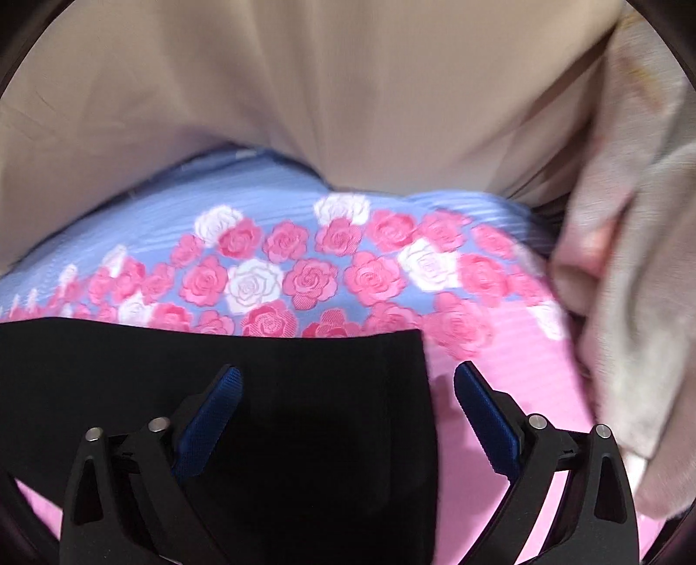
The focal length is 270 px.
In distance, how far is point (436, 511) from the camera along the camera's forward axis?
88mm

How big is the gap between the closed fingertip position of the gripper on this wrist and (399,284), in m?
0.06

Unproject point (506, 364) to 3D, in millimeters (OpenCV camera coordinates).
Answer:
(88, 41, 129)

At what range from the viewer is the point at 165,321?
0.465 ft

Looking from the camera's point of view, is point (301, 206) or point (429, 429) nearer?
point (429, 429)

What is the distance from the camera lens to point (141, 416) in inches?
4.04

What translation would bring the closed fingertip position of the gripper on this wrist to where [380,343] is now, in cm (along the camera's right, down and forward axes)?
(1.5, -1.0, 0.8)

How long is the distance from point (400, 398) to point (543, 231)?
0.652 feet

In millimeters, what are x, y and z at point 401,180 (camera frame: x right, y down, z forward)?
(37, -80, 179)

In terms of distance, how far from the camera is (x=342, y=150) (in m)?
0.16

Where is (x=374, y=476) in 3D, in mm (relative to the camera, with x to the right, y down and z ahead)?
(11, 80, 97)

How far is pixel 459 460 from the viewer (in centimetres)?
10.3

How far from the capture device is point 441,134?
144 mm

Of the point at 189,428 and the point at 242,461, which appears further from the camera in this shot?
the point at 242,461

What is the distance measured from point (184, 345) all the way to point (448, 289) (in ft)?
0.52

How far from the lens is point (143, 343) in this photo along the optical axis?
128mm

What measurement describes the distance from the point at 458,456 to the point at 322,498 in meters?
0.07

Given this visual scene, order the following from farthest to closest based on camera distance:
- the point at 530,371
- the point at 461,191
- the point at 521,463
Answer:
the point at 461,191
the point at 530,371
the point at 521,463

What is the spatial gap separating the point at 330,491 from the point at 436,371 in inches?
3.06

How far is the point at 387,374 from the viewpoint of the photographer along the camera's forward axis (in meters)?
0.13

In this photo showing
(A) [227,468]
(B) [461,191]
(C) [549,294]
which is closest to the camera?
(A) [227,468]

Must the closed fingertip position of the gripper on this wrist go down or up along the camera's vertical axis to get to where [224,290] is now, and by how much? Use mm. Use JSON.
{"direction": "up", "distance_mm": 38}

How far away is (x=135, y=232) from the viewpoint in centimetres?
17.9

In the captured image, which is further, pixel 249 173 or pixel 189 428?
pixel 249 173

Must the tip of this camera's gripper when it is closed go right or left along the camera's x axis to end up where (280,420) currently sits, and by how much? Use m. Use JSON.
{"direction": "left", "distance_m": 0.032}

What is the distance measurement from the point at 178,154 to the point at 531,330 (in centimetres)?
28.7

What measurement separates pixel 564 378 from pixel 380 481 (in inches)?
5.00
